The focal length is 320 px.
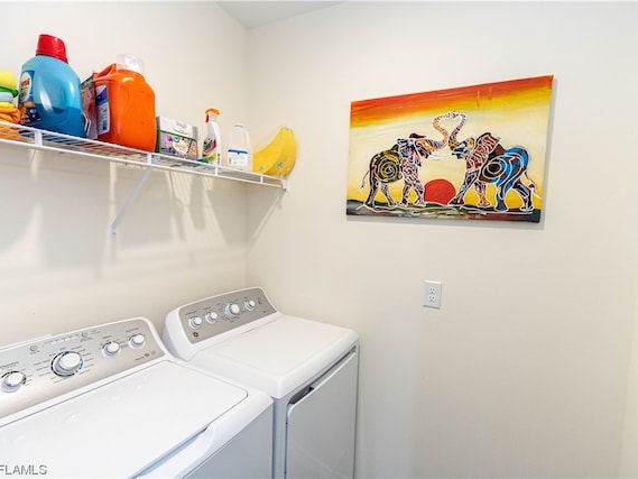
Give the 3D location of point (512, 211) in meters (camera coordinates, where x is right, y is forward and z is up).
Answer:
(0.75, 1.21, 0.11)

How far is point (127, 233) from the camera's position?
53.0 inches

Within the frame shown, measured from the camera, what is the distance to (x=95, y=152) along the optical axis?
1088 millimetres

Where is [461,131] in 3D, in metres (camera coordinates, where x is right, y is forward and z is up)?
(0.57, 1.28, 0.43)

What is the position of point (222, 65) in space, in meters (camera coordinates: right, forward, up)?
(-0.50, 1.70, 0.90)

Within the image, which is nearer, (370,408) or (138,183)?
(138,183)

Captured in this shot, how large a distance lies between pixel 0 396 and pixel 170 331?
50 cm

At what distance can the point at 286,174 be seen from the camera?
1730 mm

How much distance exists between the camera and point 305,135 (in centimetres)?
167

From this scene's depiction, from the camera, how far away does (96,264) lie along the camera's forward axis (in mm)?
1256

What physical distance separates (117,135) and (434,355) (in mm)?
1463

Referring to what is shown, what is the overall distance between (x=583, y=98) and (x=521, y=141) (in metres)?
0.23

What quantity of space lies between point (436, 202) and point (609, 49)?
75 centimetres

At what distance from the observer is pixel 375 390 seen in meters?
1.56

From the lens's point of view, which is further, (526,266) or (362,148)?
(362,148)

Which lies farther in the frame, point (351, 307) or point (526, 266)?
point (351, 307)

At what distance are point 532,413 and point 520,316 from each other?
383 millimetres

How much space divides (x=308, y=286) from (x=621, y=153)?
1377 mm

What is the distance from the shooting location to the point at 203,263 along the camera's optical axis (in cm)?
168

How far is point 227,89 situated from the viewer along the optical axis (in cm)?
173

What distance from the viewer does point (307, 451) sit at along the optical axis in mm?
1196
